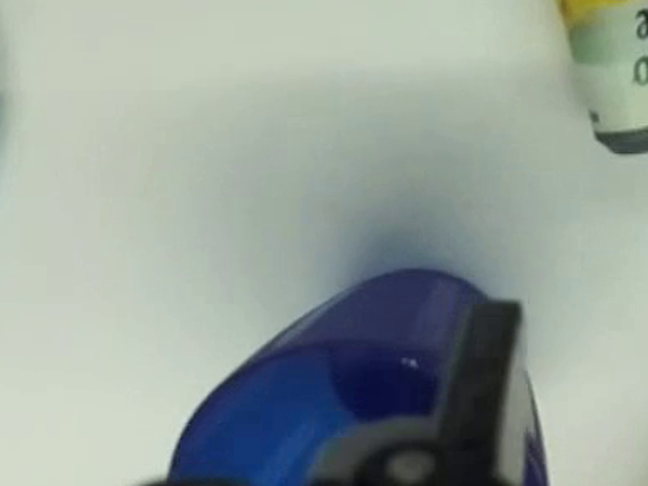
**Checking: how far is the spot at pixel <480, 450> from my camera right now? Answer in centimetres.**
12.5 cm

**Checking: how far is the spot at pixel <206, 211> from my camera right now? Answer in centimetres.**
33.3 cm

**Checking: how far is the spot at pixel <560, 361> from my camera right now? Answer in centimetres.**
32.3 cm

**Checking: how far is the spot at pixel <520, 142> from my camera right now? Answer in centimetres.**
30.8 cm

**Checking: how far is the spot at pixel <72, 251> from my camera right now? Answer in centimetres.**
34.5 cm

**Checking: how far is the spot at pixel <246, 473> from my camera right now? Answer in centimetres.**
25.5 cm

